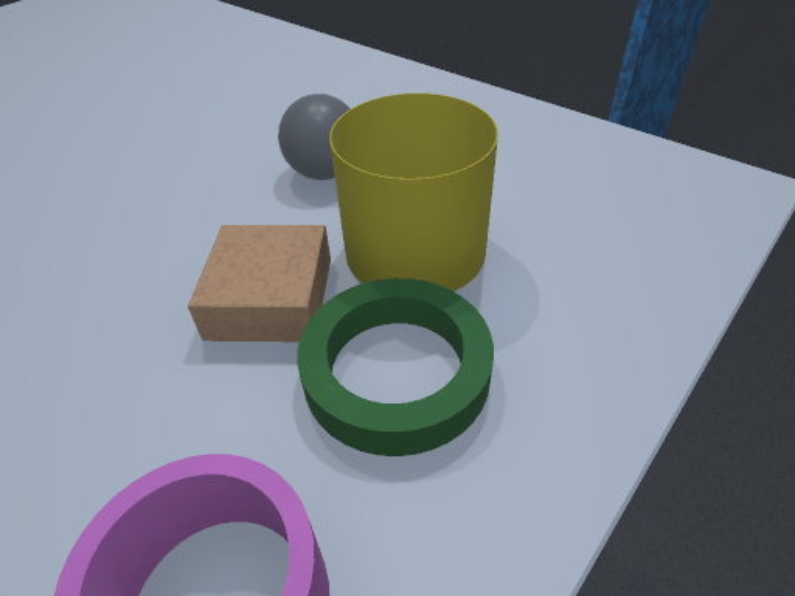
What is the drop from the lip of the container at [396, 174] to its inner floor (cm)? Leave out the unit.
9
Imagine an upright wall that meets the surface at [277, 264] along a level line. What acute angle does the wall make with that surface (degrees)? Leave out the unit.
90
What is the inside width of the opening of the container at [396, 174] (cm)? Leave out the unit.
10
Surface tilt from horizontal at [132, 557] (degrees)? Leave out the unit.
90
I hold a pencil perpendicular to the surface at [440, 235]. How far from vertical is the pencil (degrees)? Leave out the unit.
90
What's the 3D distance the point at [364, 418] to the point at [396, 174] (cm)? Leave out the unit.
20
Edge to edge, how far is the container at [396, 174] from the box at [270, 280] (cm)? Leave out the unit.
1
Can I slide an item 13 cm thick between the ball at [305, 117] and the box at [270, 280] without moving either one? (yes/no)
No.
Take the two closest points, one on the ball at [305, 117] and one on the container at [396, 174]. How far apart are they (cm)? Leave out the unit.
4
